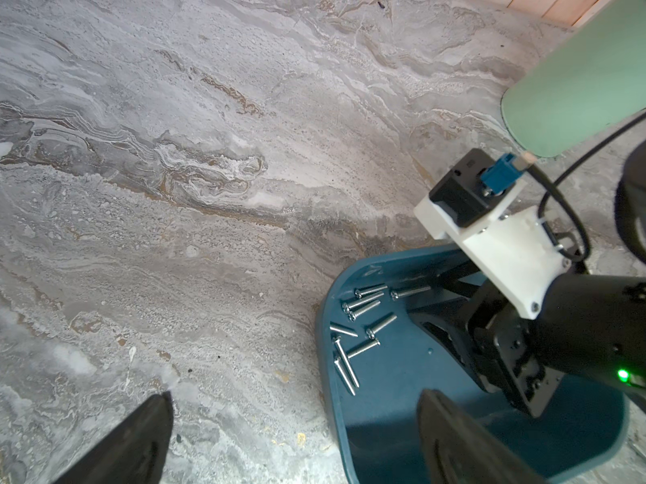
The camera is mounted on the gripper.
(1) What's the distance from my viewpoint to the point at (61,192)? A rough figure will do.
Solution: 205 mm.
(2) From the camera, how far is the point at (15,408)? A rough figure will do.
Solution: 165 mm.
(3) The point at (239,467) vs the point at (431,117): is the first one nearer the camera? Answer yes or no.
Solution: Yes.
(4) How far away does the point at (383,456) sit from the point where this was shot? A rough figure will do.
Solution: 226 mm.
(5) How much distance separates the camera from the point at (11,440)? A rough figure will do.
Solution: 160 mm.
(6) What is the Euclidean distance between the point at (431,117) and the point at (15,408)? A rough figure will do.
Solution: 457 mm.
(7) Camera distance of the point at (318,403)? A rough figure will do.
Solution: 226 mm.
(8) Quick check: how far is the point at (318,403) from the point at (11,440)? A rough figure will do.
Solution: 217 mm.
